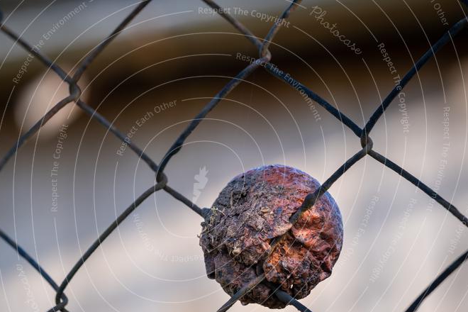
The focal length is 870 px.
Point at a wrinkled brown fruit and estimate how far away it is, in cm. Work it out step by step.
Position in the image: (264, 223)
Endpoints: (203, 247), (340, 220)
Span in the image = sqrt((340 - 203)^2 + (247 - 220)^2) = 140 px
Physical span ≈ 4.9 cm
Depth = focal length * physical span / span in the image = 870 * 4.9 / 140 = 30.4 cm
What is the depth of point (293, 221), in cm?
30.3
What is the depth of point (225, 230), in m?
0.305
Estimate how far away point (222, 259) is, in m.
0.306
